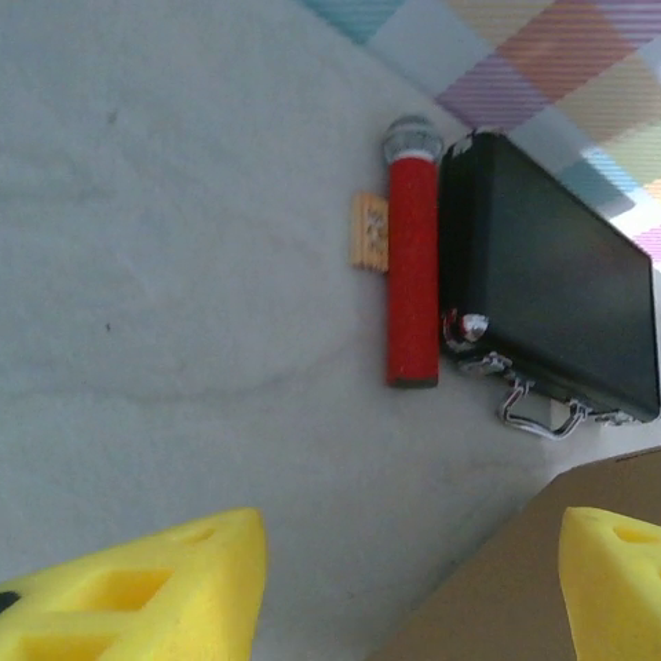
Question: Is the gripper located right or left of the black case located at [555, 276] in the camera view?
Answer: left

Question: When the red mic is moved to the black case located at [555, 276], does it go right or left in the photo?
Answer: right

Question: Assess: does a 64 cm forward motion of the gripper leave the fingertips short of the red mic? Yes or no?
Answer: no

